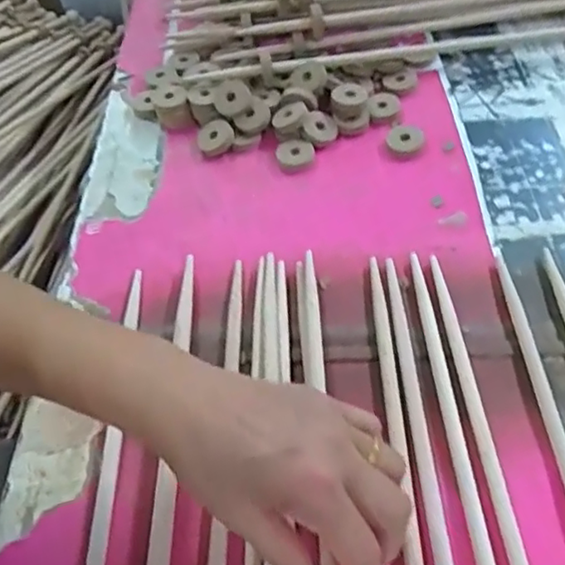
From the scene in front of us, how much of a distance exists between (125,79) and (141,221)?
214 mm

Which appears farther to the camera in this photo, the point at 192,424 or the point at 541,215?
the point at 541,215

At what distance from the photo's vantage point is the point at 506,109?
598mm

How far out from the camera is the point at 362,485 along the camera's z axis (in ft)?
1.05

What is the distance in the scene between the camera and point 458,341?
17.62 inches

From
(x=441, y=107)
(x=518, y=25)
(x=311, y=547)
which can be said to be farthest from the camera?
(x=518, y=25)

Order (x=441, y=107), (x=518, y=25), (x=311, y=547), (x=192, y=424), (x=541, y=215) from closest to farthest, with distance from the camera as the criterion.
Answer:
1. (x=192, y=424)
2. (x=311, y=547)
3. (x=541, y=215)
4. (x=441, y=107)
5. (x=518, y=25)

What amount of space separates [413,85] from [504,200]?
164 mm

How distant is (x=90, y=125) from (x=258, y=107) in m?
0.38

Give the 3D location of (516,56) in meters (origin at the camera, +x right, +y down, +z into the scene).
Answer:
(0.248, -0.240, 0.641)

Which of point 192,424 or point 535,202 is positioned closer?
point 192,424

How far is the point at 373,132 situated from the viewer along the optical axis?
0.58 m

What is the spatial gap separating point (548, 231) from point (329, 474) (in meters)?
0.31

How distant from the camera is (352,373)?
0.45 m

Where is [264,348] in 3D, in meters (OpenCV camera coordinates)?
(-0.013, 0.047, 0.454)

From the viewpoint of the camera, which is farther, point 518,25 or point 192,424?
point 518,25

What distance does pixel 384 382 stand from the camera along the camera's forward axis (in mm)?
436

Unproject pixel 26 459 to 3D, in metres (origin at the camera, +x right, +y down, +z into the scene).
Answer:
(-0.167, 0.114, 0.427)

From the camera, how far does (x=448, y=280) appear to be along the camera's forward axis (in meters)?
0.48

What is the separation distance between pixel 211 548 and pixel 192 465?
0.08 m

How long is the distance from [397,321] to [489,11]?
15.48 inches

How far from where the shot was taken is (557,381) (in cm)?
43.3

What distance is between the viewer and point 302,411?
333 millimetres
